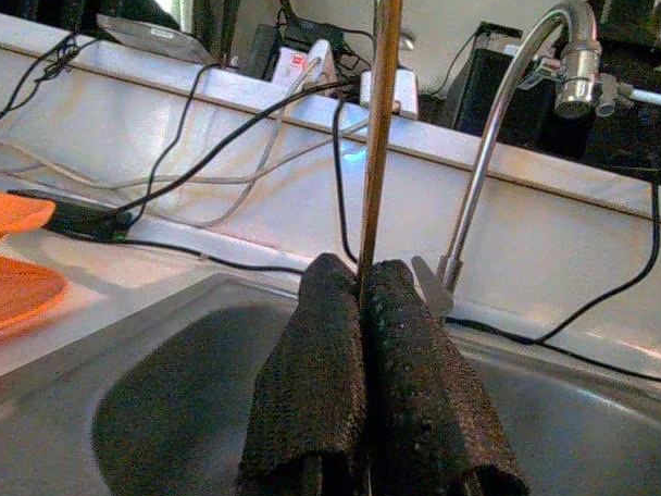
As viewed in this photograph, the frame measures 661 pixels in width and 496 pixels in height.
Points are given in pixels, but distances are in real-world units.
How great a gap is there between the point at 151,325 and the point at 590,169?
0.504 m

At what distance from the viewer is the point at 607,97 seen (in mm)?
297

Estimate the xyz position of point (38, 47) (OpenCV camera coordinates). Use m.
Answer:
(-0.371, -0.255, 0.540)

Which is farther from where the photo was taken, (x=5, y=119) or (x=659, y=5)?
(x=659, y=5)

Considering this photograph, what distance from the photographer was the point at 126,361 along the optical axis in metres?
0.250

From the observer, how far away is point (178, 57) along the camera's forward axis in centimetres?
52.0

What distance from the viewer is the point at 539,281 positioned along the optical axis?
55.8 centimetres

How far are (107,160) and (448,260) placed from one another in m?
0.450

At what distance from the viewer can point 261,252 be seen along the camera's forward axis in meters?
0.558

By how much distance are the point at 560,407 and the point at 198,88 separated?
1.820 ft

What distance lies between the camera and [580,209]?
0.546 m

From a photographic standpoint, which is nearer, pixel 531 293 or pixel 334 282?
pixel 334 282

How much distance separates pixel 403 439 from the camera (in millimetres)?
59

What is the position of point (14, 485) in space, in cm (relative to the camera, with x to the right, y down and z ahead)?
(-10.4, 7.8, 14.1)

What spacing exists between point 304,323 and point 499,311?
1.788 feet

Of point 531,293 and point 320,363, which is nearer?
point 320,363

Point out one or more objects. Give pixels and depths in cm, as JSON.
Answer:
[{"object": "thin metal utensil", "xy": [382, 132], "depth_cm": 7.6}]

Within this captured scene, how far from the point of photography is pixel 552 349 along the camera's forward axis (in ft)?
1.795
